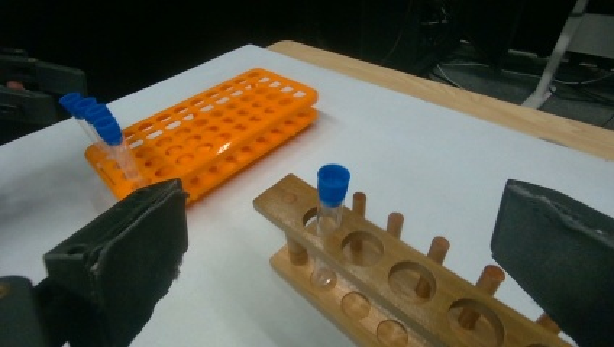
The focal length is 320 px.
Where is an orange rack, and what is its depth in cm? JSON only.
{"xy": [207, 136], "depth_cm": 33.1}
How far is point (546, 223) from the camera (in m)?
0.07
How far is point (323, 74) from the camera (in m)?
0.52
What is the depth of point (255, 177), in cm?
34.9
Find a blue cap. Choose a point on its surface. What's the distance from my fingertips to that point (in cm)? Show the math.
Where the fingertips would meet: pixel (331, 191), depth ≈ 11.2 cm
Blue cap: pixel (333, 174), depth ≈ 16.1 cm
Forward = object depth − fingertip depth = 16.1 − 11.2 = 4.9 cm
Right of the fingertips ≈ 0.5 cm
Down from the fingertips ≈ -0.6 cm
Distance = √(forward² + right² + down²) = √(4.9² + 0.5² + (-0.6)²) = 5.0 cm
